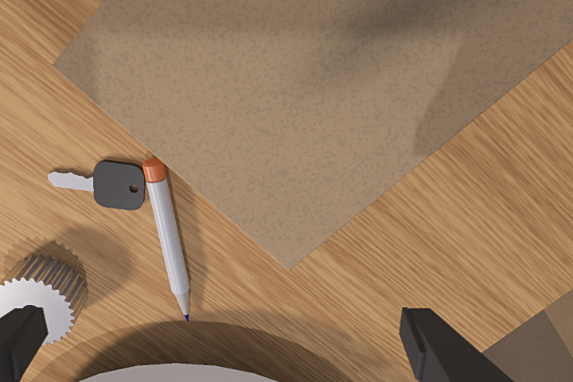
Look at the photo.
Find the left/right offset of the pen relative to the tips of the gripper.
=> 31 mm left
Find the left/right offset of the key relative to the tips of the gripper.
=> 56 mm left
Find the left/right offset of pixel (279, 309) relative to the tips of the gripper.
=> 19 mm right
